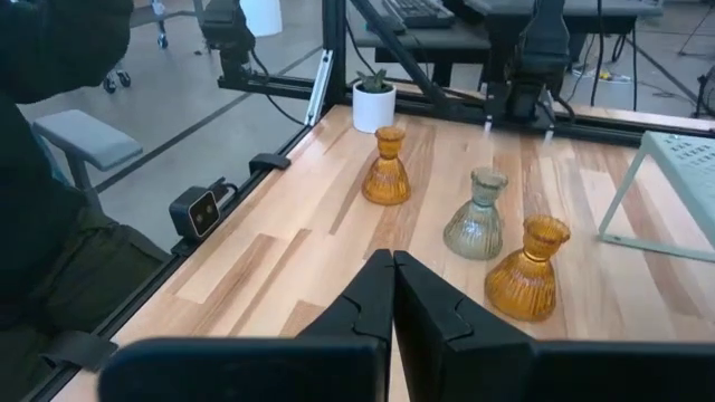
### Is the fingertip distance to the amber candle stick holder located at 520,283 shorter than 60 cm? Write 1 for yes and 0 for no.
1

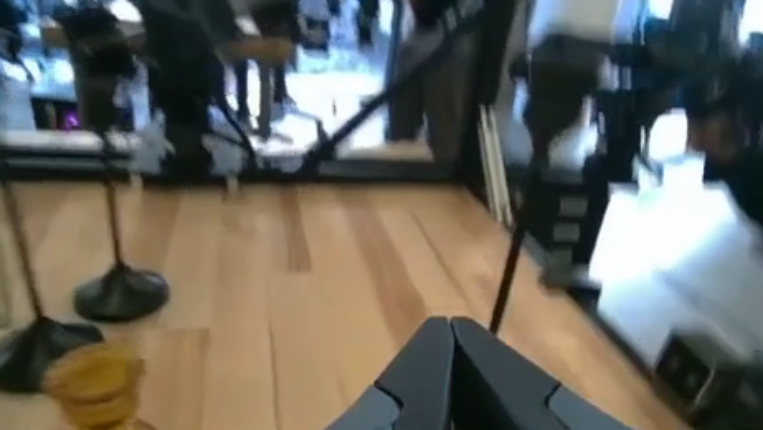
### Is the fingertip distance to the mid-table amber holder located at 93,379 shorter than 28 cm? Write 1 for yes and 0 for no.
1

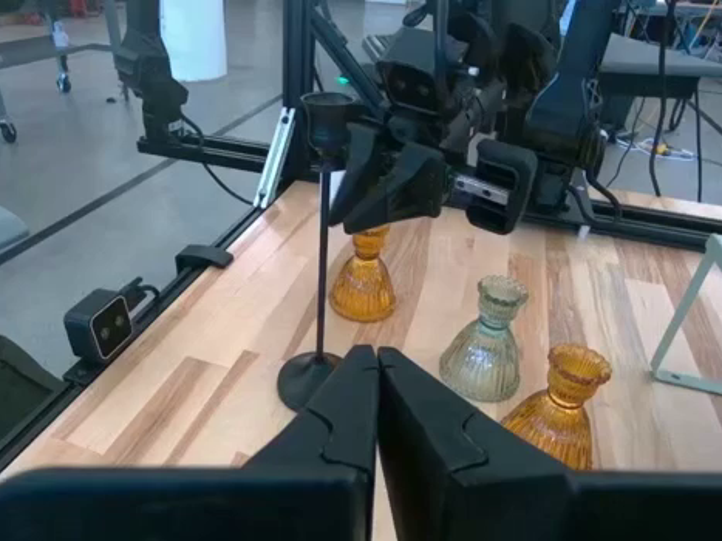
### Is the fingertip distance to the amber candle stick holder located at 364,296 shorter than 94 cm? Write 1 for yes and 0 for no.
1

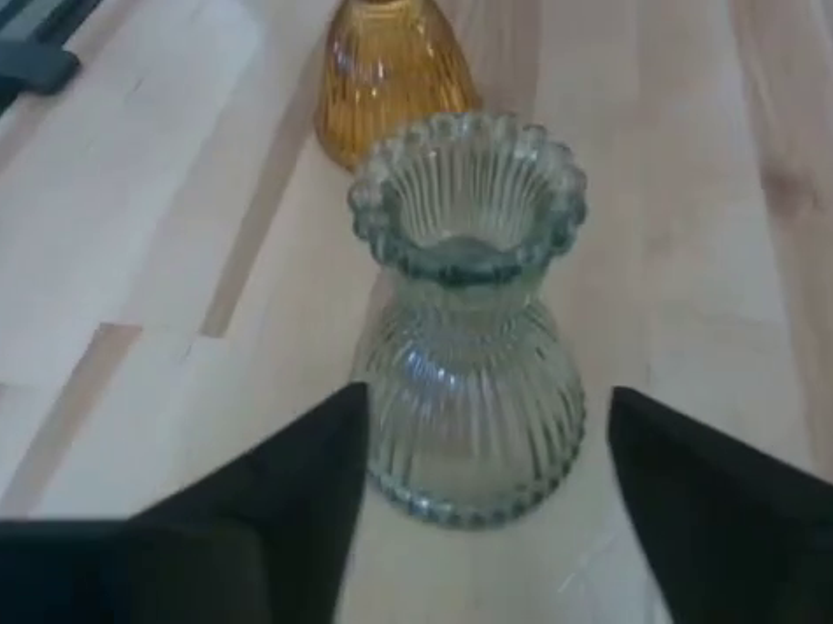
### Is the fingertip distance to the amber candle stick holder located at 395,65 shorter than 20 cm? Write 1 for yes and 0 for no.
1

